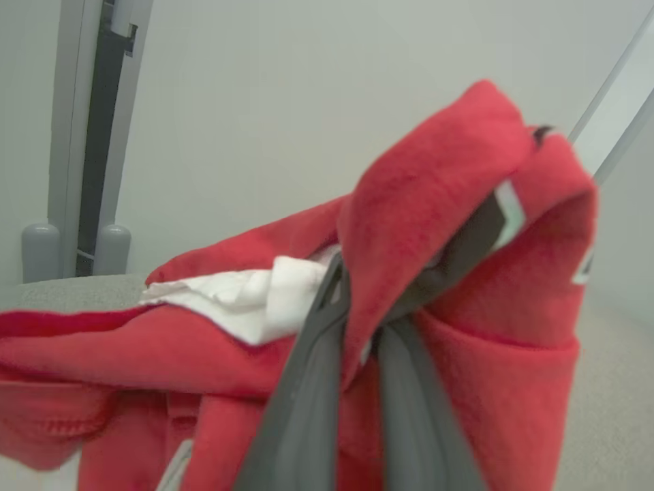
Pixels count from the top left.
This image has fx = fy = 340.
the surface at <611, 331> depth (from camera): 54 cm
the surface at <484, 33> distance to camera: 56 cm
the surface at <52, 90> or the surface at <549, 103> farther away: the surface at <549, 103>
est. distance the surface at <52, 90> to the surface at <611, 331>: 88 cm
